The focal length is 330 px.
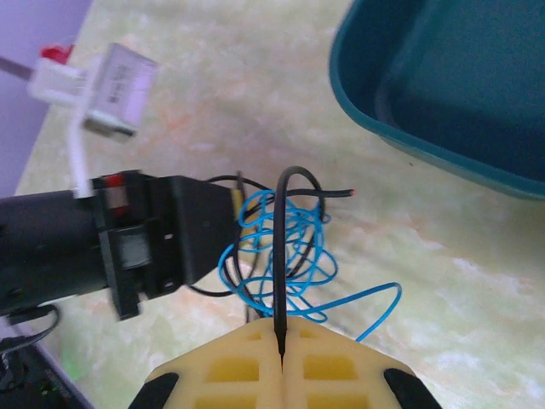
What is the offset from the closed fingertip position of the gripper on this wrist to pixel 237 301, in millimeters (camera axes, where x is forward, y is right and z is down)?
(170, -32, 40)

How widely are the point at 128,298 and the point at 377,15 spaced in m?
0.209

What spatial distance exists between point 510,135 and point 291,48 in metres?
0.180

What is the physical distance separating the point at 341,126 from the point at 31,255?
0.674ft

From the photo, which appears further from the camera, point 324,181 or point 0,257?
point 324,181

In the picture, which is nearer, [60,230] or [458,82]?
[60,230]

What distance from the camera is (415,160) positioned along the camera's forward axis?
0.220 meters

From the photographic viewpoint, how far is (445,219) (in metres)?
0.205

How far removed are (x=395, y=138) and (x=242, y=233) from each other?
0.100 m

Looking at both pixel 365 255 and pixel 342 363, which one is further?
pixel 365 255

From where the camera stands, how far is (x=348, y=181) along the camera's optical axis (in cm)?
23.9

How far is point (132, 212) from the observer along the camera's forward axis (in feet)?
0.504

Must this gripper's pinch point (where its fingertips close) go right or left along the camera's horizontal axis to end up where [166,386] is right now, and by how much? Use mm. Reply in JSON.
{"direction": "left", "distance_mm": 21}

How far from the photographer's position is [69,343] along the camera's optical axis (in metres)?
0.347

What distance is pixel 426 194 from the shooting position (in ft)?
0.698

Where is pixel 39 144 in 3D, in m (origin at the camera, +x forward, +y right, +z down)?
(0.451, -0.324, -0.083)

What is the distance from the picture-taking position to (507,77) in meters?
0.200

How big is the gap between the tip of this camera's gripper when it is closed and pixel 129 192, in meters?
0.101

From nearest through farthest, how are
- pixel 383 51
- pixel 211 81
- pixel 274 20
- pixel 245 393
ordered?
pixel 245 393 < pixel 383 51 < pixel 274 20 < pixel 211 81

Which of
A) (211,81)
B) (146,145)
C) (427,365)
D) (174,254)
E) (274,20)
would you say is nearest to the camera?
(174,254)

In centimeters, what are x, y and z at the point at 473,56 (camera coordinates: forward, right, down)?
(21.1, 12.8, -9.5)

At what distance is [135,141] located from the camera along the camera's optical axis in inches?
14.04

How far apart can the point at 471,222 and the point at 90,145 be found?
1.315ft

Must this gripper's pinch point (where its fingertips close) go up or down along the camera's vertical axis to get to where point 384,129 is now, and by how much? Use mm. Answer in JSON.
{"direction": "up", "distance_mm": 74}

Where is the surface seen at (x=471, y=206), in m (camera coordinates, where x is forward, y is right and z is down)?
(0.200, 0.119, 0.001)

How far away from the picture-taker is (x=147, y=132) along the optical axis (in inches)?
13.79

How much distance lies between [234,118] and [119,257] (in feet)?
0.613
